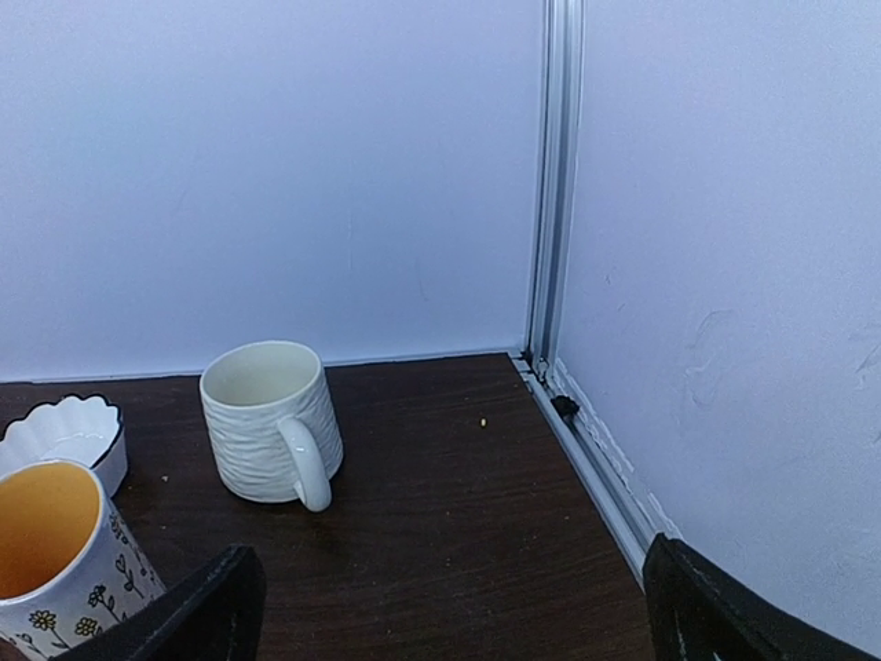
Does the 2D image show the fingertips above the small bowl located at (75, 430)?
No.
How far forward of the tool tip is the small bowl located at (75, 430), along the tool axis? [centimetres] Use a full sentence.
The fingertips would draw level with the small bowl located at (75, 430) after a forward move of 19.8 cm.
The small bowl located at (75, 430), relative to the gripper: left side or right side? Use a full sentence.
Relative to the gripper, the small bowl located at (75, 430) is on the left.
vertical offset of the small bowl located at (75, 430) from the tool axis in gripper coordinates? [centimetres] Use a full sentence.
The gripper's vertical error to the small bowl located at (75, 430), expressed in its own frame, is 13.2 cm down.
